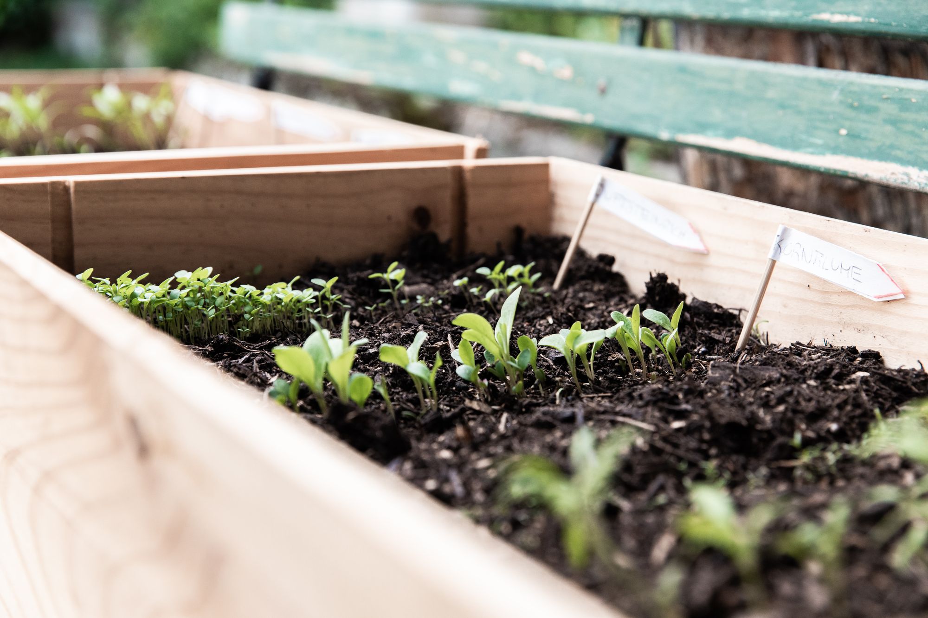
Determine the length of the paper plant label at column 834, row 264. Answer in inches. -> Roughly 3.0 in
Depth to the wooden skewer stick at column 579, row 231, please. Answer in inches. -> Roughly 31.1 in
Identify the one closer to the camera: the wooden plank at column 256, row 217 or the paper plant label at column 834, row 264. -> The paper plant label
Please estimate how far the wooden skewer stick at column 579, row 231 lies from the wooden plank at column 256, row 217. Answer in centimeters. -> Roughly 20.0 cm
